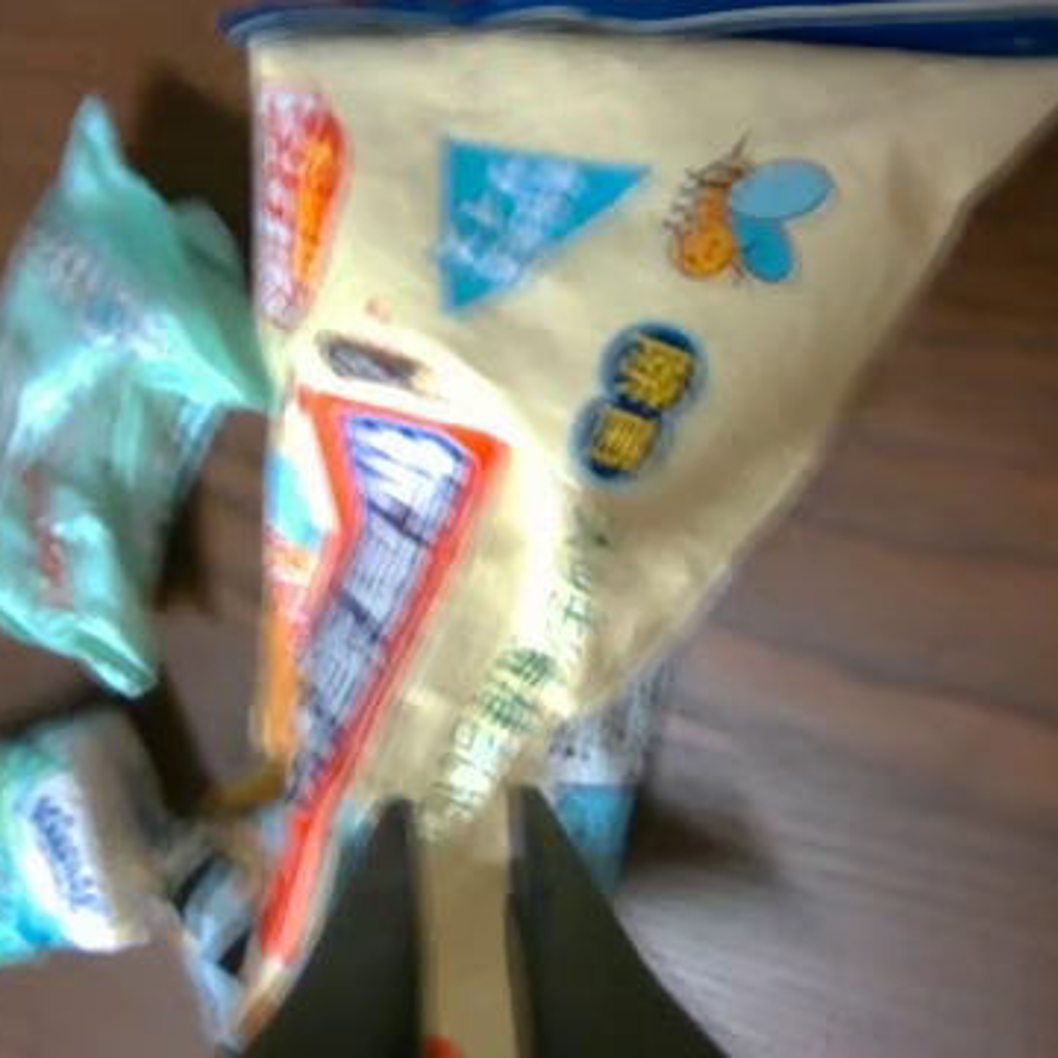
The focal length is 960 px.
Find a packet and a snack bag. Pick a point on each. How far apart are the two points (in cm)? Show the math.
Packet: at (119, 354), depth ~ 18.4 cm
Snack bag: at (603, 233), depth ~ 12.0 cm
Offset in the image plane ~ 8.3 cm
Depth offset = 18.4 - 12.0 = 6.4 cm
Distance = sqrt(offset in the image plane**2 + depth offset**2) = sqrt(8.3**2 + 6.4**2) = 10.5 cm
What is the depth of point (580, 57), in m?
0.129
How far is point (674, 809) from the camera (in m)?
0.195
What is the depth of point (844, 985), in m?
0.186
